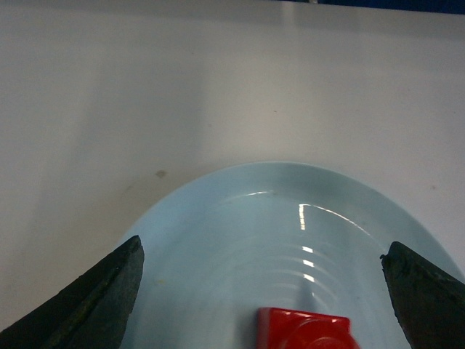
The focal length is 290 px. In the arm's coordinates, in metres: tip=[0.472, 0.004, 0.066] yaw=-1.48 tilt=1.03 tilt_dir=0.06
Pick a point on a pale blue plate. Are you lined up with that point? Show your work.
Pale blue plate: at (251, 236)
Spot straight below the gripper: (251, 276)
Error right in the image: about 0.000 m
Error up in the image: about 0.021 m
Image right, in the arm's axes = (cos(yaw), sin(yaw)) = (cos(-1.48), sin(-1.48)) = (0.091, -0.996)
Image up, in the arm's axes = (-sin(yaw), cos(yaw)) = (0.996, 0.091)
Move = error right * image right + error up * image up = 0.000 * (0.091, -0.996) + 0.021 * (0.996, 0.091) = (0.021, 0.002) m
Goal = tip + move = (0.472, 0.004) + (0.021, 0.002) = (0.493, 0.006) m
Length of the move = sqrt(0.021^2 + 0.002^2) = 0.021 m
Lined up (within 0.02 m)? 0.021 >= 0.02, so no
